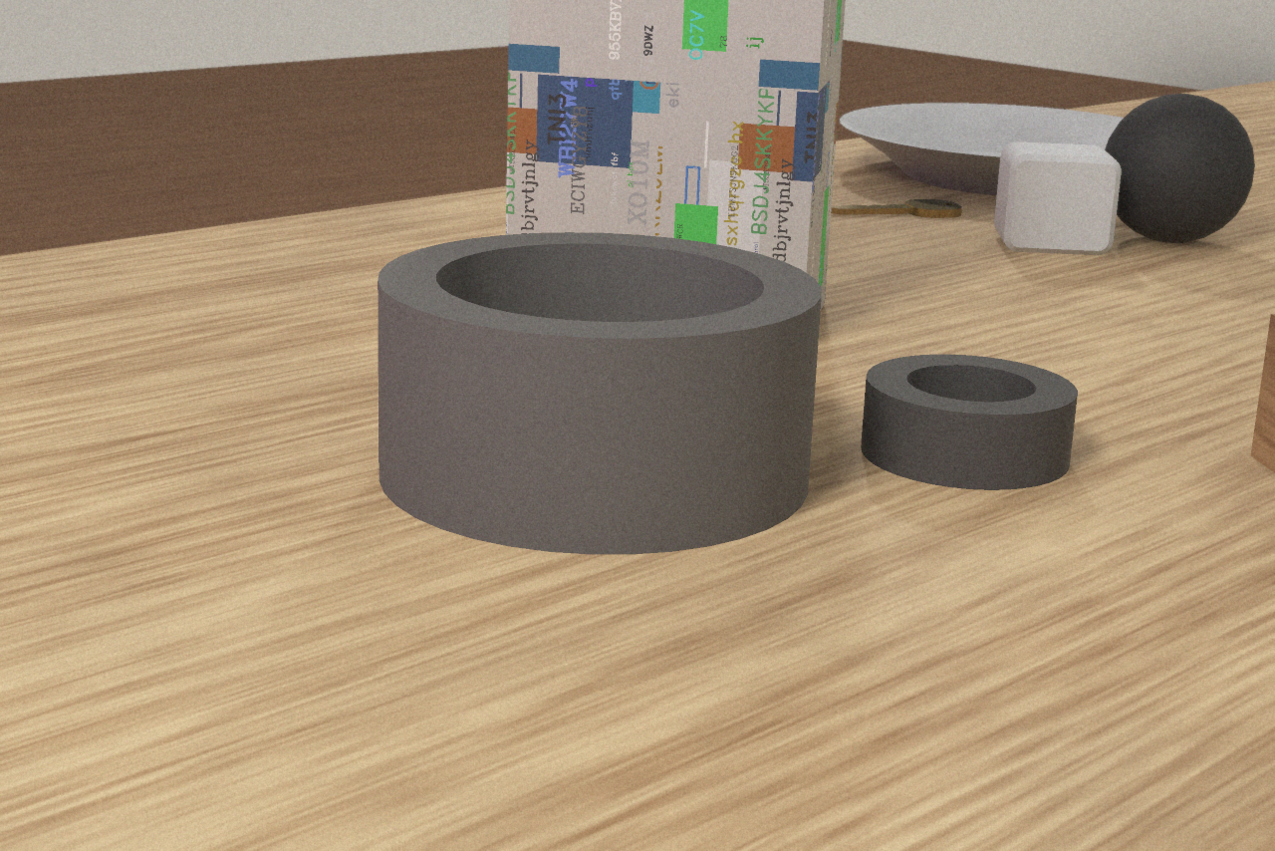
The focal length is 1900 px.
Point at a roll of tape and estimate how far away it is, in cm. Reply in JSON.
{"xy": [596, 393], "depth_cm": 39.6}
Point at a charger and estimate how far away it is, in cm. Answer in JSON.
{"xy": [1057, 198], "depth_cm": 70.3}
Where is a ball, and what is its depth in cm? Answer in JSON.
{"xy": [1180, 167], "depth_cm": 70.4}
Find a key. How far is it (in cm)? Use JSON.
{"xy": [909, 207], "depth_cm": 77.0}
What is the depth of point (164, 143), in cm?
428.3
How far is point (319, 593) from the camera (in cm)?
38.2
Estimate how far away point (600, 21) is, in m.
0.55
